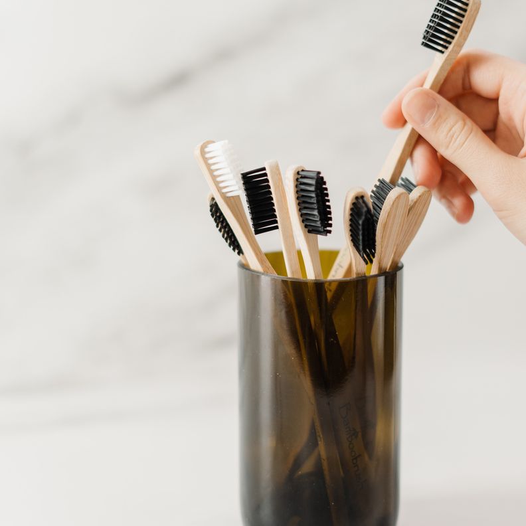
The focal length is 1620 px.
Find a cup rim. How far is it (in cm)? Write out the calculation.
Pixel: (319, 281)
Endpoints: (237, 267), (401, 271)
Apparent size = √((401 - 237)² + (271 - 267)²) = 164 px
True size ≈ 7.3 cm
Depth = focal length · true size / apparent size = 1620 · 7.3 / 164 = 72.1 cm
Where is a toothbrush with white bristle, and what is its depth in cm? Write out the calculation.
Pixel: (230, 198)
Endpoints: (207, 140), (261, 271)
Apparent size = √((261 - 207)² + (271 - 140)²) = 142 px
True size ≈ 6.1 cm
Depth = focal length · true size / apparent size = 1620 · 6.1 / 142 = 69.6 cm
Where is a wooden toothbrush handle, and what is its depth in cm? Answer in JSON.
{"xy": [434, 84], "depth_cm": 75.2}
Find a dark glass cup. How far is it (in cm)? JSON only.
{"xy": [320, 410], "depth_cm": 69.8}
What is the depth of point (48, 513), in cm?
76.7
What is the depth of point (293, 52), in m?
0.991
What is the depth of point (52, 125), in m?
0.983
